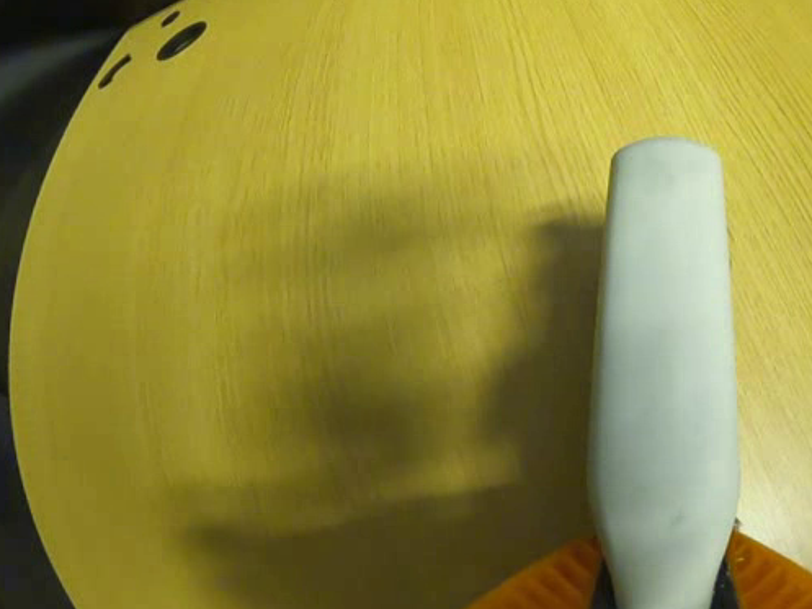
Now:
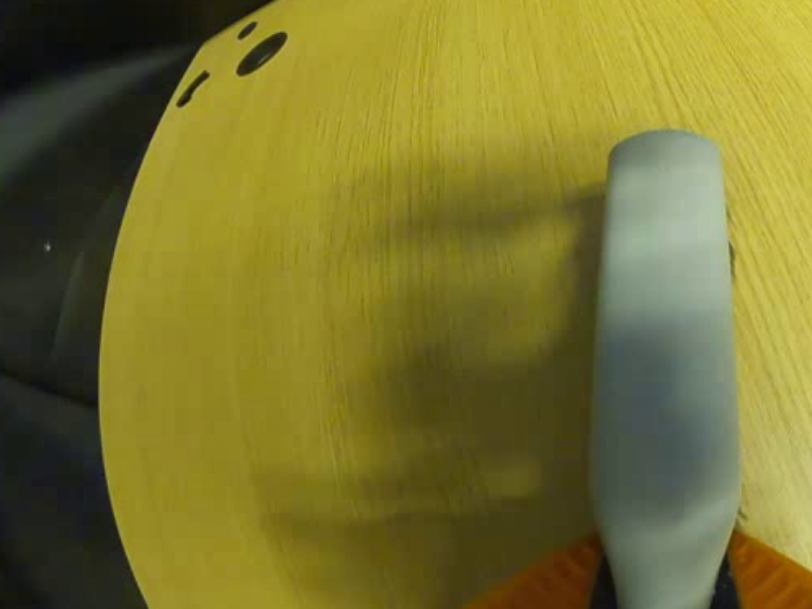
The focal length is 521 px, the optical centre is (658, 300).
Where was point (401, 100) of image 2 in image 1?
[302, 91]
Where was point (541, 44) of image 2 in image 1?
[429, 47]
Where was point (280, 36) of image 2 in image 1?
[199, 26]
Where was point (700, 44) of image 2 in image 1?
[565, 51]
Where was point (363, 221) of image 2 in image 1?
[261, 197]
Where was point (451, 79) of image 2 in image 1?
[348, 74]
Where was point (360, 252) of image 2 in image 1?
[257, 224]
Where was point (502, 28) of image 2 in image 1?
[397, 31]
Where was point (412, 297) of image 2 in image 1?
[300, 263]
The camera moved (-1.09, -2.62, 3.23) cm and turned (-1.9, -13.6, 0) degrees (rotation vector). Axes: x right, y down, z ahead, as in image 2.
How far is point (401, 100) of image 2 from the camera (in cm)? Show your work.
Same point in image 1: (302, 91)
Lens distortion: too large to triangulate
Depth by eye ~ 24.9 cm
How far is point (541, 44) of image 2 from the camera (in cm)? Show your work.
Same point in image 1: (429, 47)
Lens distortion: too large to triangulate
Depth by eye ~ 25.1 cm
